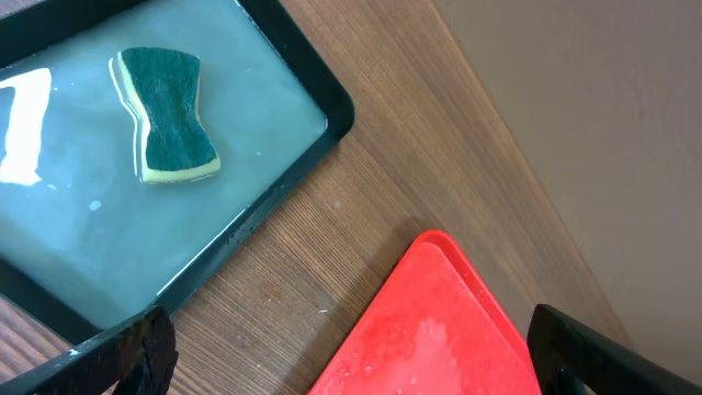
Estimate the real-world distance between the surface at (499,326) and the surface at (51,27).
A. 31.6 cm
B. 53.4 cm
B.
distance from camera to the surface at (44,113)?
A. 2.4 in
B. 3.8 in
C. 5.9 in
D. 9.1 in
D.
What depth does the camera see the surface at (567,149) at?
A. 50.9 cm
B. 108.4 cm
A.
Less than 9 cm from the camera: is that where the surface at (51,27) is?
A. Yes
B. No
B.
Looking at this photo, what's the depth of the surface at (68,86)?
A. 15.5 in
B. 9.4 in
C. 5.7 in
B.
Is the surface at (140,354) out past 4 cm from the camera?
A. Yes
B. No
A.
